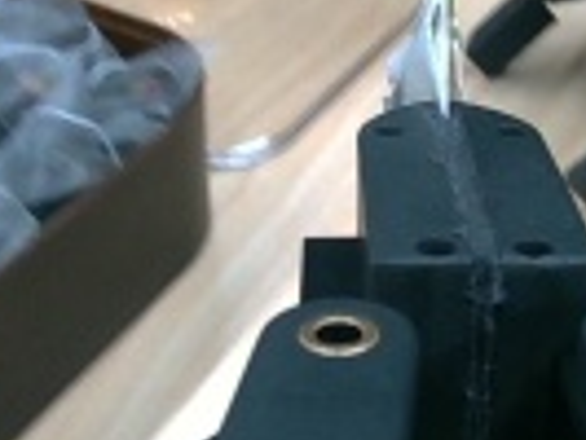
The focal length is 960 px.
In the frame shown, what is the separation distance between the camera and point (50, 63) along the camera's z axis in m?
0.312

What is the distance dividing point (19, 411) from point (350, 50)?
235 millimetres

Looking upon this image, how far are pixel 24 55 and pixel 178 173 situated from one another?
6.4 cm

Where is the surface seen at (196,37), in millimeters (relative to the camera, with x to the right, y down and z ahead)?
(-44, -84, 446)

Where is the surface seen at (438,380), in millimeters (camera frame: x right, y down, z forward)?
(14, 15, 89)

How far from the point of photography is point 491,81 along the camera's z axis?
426 mm

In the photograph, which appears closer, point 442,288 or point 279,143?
point 442,288

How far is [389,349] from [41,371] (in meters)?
0.218

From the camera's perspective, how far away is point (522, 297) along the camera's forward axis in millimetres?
86

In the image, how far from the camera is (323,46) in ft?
1.451

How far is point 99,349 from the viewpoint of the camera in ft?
0.984

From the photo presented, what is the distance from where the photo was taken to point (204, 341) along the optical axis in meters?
0.310

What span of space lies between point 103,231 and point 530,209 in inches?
7.75

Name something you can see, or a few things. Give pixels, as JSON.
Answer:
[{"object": "sachet", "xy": [425, 55]}]

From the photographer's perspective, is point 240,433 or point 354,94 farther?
point 354,94

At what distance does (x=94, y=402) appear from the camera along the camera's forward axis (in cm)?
29.2

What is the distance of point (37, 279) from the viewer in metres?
0.258

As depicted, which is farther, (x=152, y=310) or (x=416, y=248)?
(x=152, y=310)
